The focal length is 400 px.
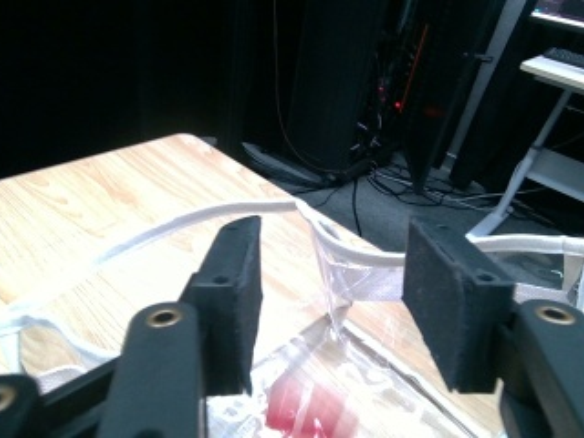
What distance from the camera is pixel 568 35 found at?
55.77 inches

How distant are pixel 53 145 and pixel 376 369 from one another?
132.8 cm

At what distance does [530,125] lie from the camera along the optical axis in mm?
1653

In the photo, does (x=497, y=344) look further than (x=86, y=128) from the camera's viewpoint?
No

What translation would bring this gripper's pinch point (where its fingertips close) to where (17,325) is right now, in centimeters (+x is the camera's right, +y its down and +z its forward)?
(-14.1, 4.4, 7.7)

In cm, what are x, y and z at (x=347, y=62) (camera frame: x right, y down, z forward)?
(20.7, -58.0, 146.8)

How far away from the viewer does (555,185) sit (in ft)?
5.379

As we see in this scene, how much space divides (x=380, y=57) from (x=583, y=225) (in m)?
1.219

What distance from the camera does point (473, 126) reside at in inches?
72.31

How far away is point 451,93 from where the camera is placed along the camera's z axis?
4.885 ft

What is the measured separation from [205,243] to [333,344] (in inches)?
7.40

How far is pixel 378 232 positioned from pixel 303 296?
124.9 cm

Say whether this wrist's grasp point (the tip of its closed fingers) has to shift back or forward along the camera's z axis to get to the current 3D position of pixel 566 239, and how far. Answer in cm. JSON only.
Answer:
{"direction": "forward", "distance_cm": 10.4}

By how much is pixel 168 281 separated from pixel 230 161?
26.7 centimetres

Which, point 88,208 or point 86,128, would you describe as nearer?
point 88,208

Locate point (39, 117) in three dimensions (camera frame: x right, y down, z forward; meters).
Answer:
(-0.775, -0.311, 1.226)

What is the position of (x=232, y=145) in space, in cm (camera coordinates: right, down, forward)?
(-25.6, -32.0, 172.6)

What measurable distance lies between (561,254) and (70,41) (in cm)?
136.5

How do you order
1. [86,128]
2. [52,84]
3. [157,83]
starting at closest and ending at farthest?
[52,84] < [86,128] < [157,83]

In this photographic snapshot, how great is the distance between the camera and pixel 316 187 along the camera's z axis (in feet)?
5.917

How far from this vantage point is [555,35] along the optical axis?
57.12 inches

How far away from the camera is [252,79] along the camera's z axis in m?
1.601

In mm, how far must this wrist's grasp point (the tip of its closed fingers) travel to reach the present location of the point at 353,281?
134

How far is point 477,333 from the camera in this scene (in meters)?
0.072

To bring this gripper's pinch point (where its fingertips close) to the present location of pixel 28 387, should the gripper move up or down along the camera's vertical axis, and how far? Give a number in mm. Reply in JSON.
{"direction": "down", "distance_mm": 16}

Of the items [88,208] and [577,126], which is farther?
[577,126]

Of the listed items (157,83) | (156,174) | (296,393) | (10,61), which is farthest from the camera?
(157,83)
